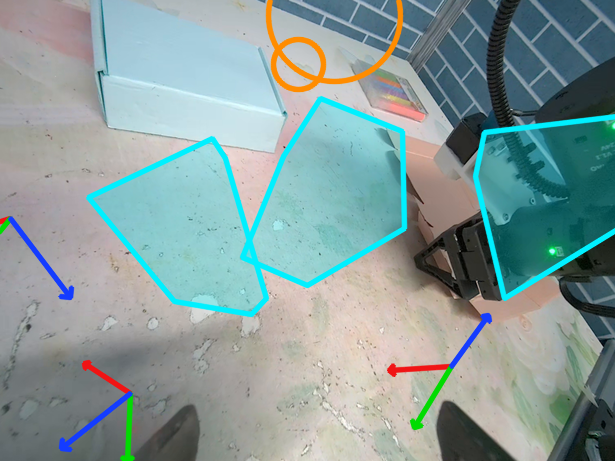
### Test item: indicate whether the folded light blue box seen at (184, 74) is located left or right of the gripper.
left

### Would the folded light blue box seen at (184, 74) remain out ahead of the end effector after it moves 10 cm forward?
yes

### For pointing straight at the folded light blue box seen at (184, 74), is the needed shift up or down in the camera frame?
up

